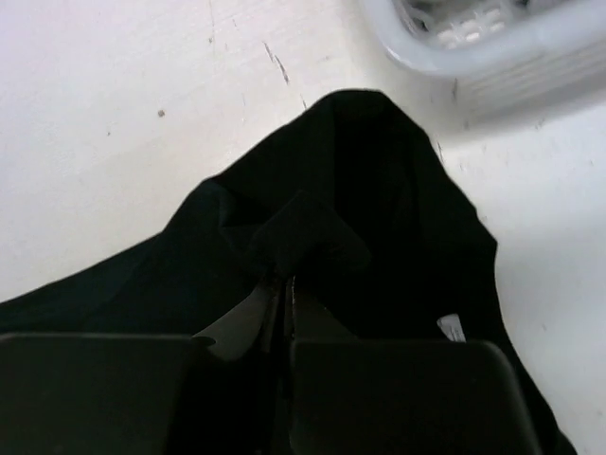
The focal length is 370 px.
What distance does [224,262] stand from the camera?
276 mm

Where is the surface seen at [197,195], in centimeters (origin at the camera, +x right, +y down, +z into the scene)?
(-8.1, -2.9, 28.4)

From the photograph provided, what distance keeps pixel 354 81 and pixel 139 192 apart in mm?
202

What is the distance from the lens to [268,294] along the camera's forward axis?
0.357 feet

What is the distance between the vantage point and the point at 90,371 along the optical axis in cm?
3.2

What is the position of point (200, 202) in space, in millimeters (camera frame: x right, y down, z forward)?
(-78, -23, 282)

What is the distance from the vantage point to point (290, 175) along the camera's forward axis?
0.246 meters

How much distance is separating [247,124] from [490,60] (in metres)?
0.185

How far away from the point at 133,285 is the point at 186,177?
9.8 cm

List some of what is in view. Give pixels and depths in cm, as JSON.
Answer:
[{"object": "small white tag", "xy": [453, 329], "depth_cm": 25.3}, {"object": "bunched black cloth", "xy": [312, 237], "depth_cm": 13.5}]

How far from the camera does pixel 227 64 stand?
0.959 ft

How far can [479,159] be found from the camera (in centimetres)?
25.2

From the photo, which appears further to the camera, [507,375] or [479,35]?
[479,35]

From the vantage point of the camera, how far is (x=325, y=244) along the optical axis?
0.137m

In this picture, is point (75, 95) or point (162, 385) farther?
point (75, 95)

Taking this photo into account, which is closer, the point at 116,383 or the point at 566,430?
the point at 116,383

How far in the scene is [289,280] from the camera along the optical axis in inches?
4.95

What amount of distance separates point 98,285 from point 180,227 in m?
0.105
